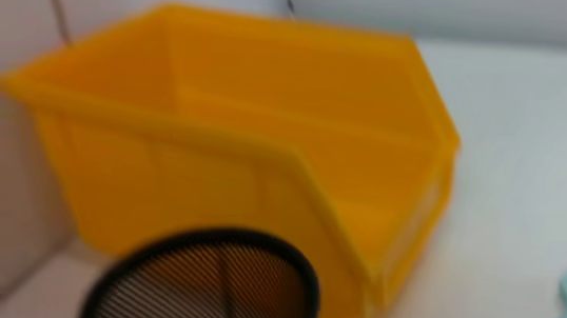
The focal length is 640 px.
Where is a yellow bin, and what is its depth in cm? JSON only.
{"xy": [343, 154], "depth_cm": 42.8}
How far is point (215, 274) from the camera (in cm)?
26.8
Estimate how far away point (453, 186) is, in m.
0.47
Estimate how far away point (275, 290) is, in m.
0.27
